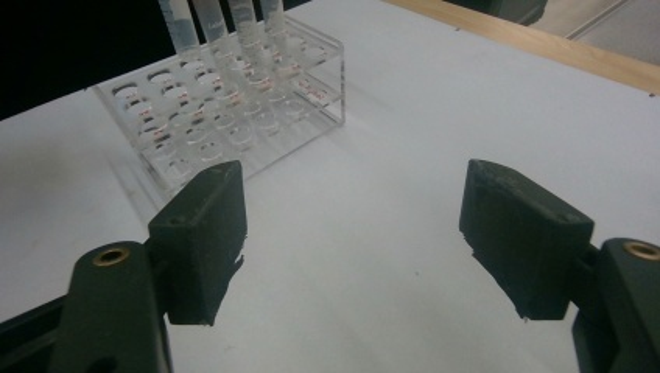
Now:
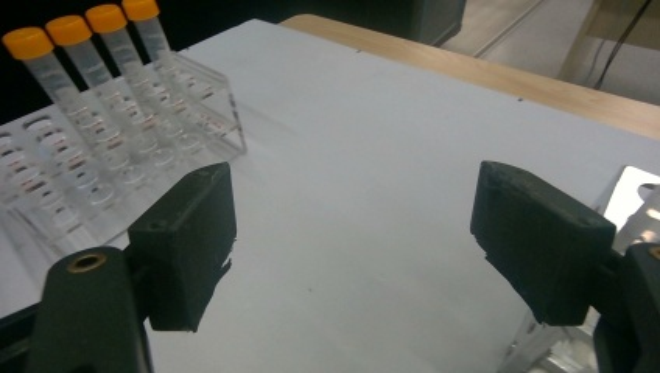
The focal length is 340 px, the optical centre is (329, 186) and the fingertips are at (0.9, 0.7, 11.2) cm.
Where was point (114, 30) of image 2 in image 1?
out of view
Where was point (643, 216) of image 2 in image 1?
out of view
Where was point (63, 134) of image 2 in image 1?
[184, 89]
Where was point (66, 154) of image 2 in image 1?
[186, 109]
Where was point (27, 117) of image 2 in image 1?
[151, 67]
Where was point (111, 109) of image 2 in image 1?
[225, 67]
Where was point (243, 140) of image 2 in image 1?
[343, 112]
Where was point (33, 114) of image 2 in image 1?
[156, 64]
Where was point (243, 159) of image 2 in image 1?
[340, 131]
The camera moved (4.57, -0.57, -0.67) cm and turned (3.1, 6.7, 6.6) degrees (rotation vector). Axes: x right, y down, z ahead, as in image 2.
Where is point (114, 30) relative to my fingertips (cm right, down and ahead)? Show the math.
In image 1: out of view, so can't triangulate
Depth by eye ≈ 22.6 cm
Right of the camera ≈ -14.5 cm
Down from the camera ≈ -10.5 cm
From the fingertips = (right, down, depth) − fingertips = (-14.5, -10.5, 22.6) − (0.9, 0.7, 11.2) = (-15.4, -11.2, 11.4) cm
Would the fingertips close on that exact spot? no
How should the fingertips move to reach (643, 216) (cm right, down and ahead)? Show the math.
In image 1: out of view, so can't triangulate
Depth by eye ≈ 14.4 cm
Right of the camera ≈ 13.5 cm
Down from the camera ≈ 1.3 cm
From the fingertips = (right, down, depth) − fingertips = (13.5, 1.3, 14.4) − (0.9, 0.7, 11.2) = (12.6, 0.6, 3.2) cm
Would the fingertips close on that exact spot? no
